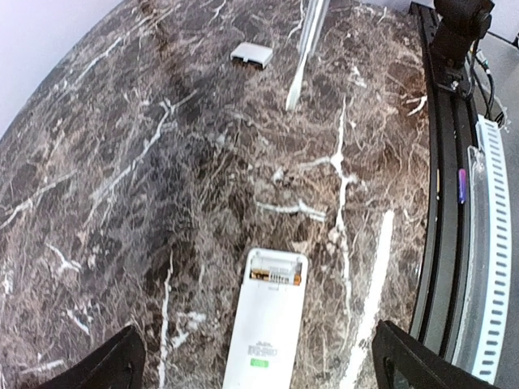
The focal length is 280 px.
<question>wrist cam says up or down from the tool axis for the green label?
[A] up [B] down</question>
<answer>B</answer>
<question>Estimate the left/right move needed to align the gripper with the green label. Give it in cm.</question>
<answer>0.1 centimeters to the left</answer>
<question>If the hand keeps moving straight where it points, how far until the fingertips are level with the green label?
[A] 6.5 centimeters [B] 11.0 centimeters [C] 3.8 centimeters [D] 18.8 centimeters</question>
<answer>A</answer>
